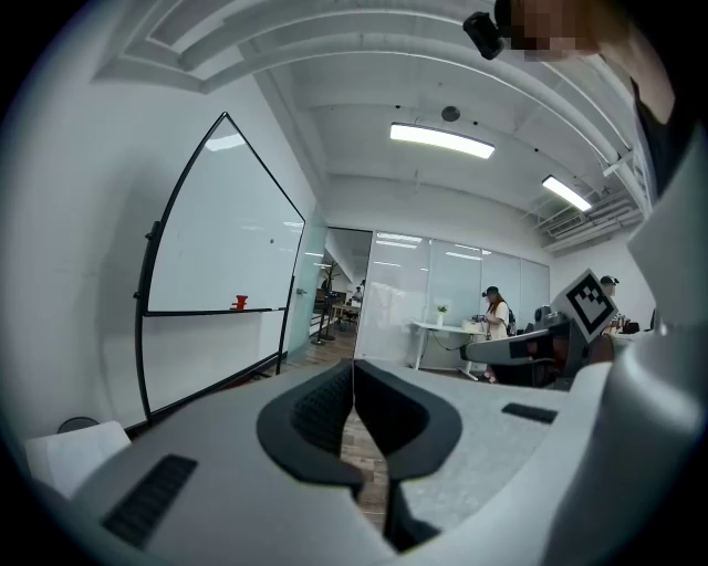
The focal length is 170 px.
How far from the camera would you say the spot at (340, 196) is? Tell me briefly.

Maybe 3.20 meters.

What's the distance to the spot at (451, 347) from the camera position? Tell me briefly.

It's roughly 2.67 meters from the lens.

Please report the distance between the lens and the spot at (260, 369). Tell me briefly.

It's about 1.63 meters away.

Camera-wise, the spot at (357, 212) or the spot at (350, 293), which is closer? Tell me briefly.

The spot at (357, 212), by the look of it.

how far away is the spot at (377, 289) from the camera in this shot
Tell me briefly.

The spot at (377, 289) sits about 2.95 meters away.

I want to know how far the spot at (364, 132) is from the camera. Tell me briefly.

2.06 meters or so.

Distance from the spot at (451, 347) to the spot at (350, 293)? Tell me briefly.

Approximately 2.44 meters.

